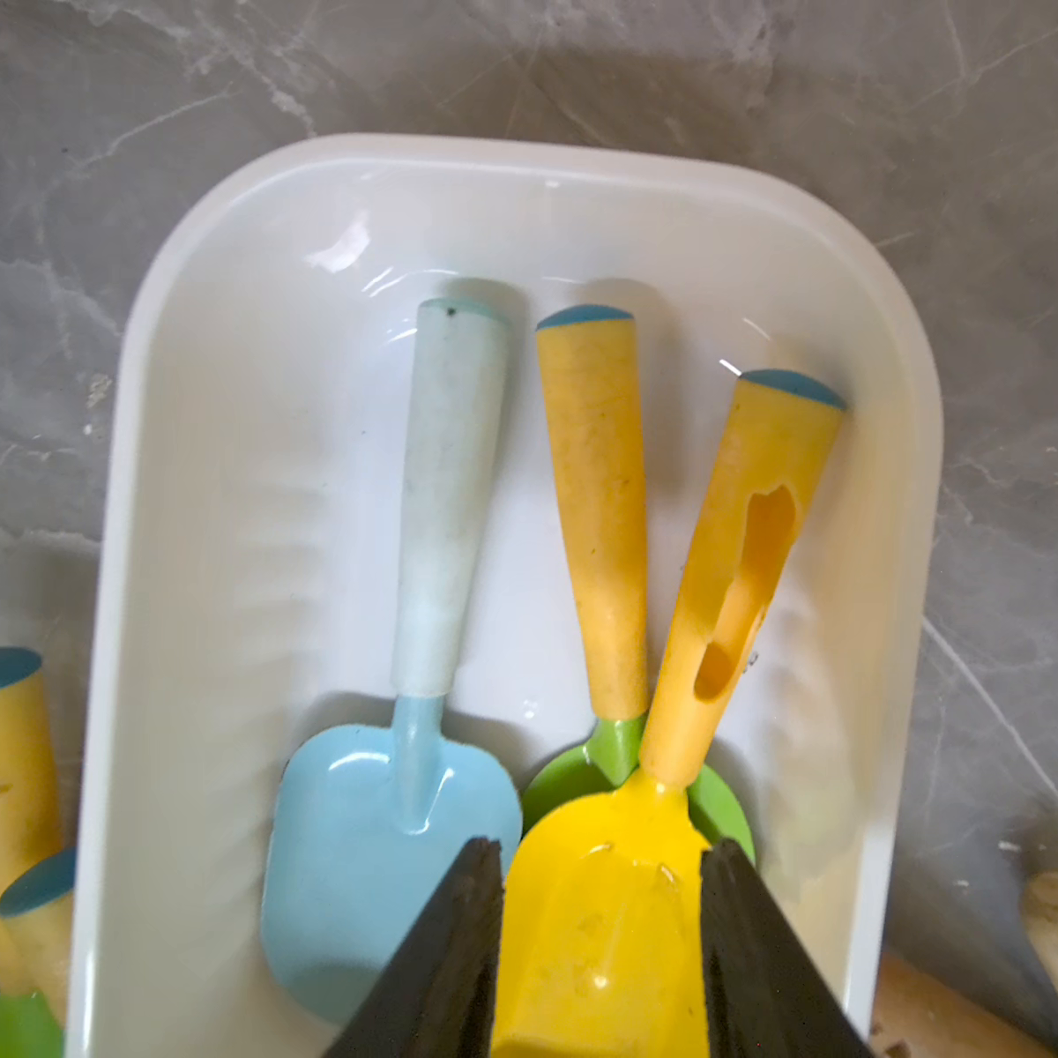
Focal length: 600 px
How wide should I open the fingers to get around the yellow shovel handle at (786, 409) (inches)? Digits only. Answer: 0.9
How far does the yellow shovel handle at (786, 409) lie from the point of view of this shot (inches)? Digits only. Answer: 5.3
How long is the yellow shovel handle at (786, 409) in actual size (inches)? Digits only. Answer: 4.1
